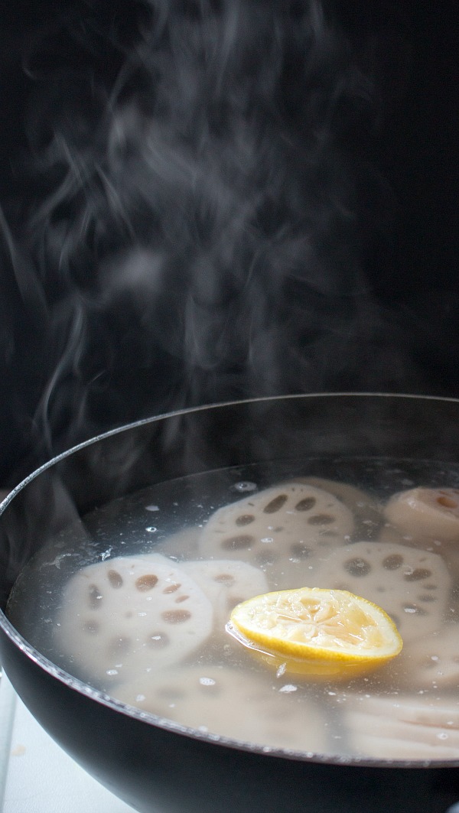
Query: Tell me how long the sliced lotus root seen at (x=230, y=706) is, end to end. Give it in inches. Number only.
Result: 2.8
Query: What's the span of the lemon slice seen at (x=316, y=631) along its longest direction? Give it in inches. Number only.
Result: 2.4
Query: What distance is the lemon slice seen at (x=316, y=631) from the camera at? Give it in inches. Number only.
Result: 16.6
